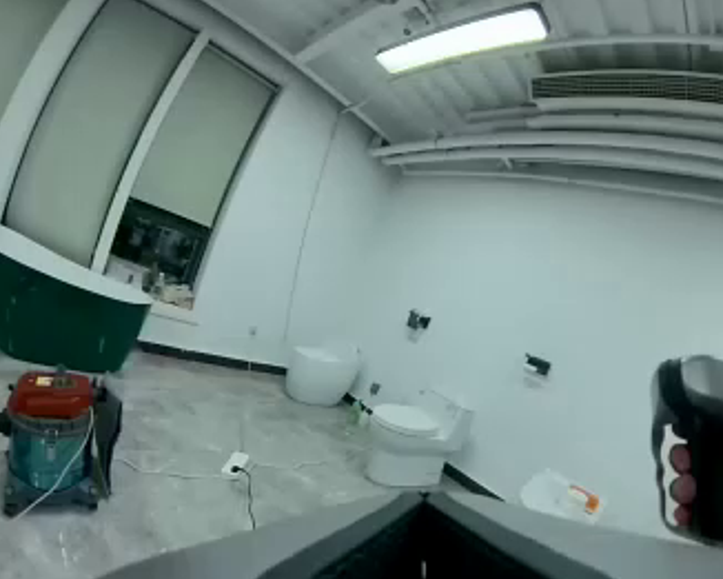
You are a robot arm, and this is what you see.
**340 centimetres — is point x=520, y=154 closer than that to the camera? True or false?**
True

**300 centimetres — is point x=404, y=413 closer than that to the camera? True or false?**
True

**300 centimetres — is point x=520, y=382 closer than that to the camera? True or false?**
True

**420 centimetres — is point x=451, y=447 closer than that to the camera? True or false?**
True

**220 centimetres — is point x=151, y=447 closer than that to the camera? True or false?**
True

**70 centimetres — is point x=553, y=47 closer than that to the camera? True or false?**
False

